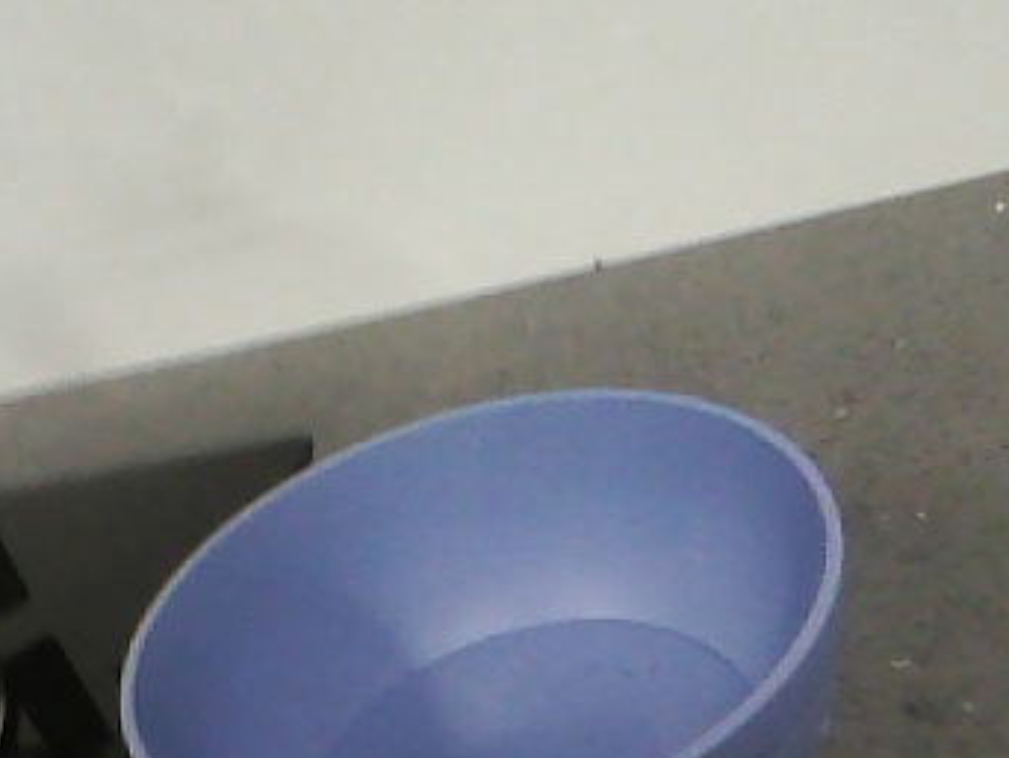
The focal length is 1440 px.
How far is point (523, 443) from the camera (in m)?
0.353
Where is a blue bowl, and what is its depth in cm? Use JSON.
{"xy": [532, 614], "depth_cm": 36.4}
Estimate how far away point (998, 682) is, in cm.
32.9
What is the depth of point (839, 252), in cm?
51.9
